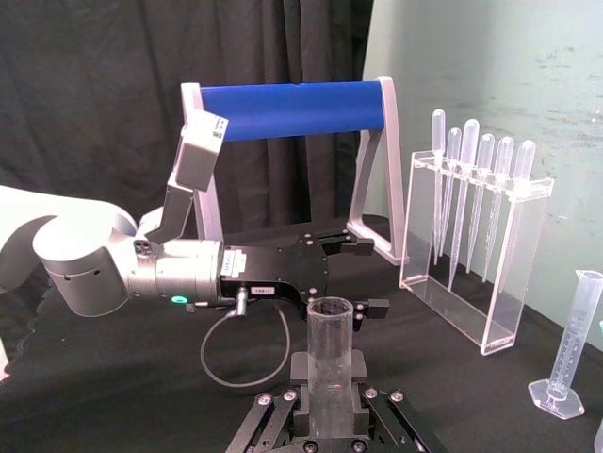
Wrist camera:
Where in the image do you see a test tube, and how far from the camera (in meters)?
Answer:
(x=332, y=350), 0.143 meters
